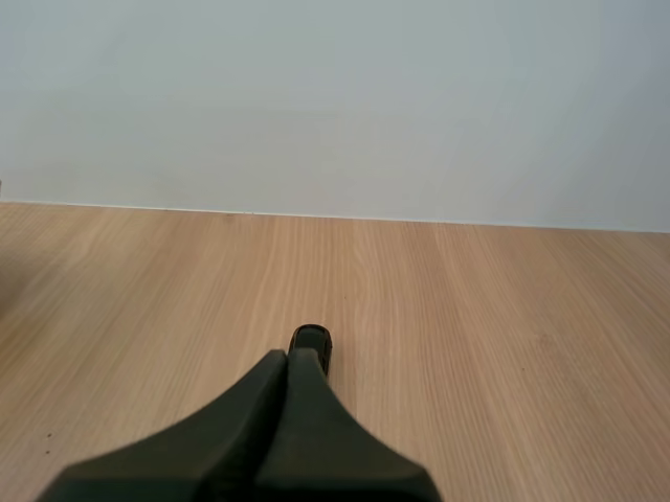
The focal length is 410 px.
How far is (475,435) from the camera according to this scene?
23.4 cm

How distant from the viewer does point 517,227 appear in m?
0.433

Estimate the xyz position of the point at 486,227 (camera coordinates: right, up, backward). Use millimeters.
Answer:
(158, 30, -430)

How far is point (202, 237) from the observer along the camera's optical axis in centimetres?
39.2

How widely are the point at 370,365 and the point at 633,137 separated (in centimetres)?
33.2

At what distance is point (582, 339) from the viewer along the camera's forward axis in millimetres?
301

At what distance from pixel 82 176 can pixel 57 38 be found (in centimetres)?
12.8

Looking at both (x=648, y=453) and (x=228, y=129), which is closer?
(x=648, y=453)

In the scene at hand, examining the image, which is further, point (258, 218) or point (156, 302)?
point (258, 218)

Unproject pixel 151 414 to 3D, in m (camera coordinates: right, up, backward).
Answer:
(-0.109, -0.094, -0.236)

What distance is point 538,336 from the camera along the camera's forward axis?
0.989ft

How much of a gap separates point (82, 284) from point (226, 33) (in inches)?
9.35

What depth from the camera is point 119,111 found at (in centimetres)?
37.0

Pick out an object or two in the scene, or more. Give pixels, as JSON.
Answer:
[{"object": "car", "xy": [312, 343]}]

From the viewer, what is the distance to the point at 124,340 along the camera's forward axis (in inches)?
11.11

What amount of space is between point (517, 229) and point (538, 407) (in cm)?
22.5

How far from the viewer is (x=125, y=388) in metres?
0.250

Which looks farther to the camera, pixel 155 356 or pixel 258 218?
pixel 258 218
